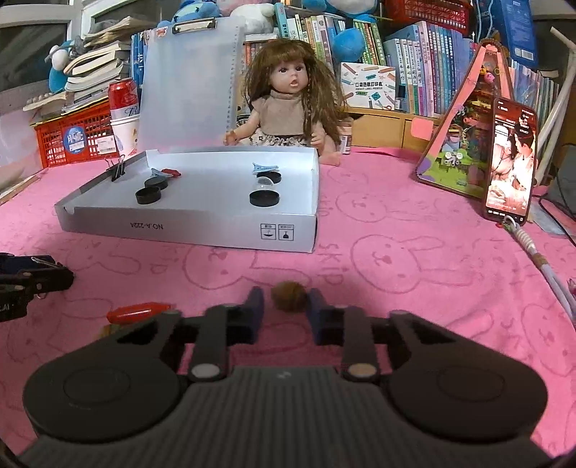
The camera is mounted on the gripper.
Tell me the distance from the viewpoint to the red clip at 138,311.
1) 315 mm
2) 148 mm
Answer:
2
Which is further off, the surface at 470,307 or the tray at 187,230?
1) the tray at 187,230
2) the surface at 470,307
Answer:
1
Of the surface at 333,327 and the surface at 323,255, which one is farther from the camera?
1) the surface at 323,255
2) the surface at 333,327
Answer:
1
What's the camera's distance to the surface at 375,245?
1) 118 mm
2) 235 mm
Answer:
2
I want to know how far the surface at 361,355 is from the camera.
1) 63 mm
2) 34 mm
Answer:
1
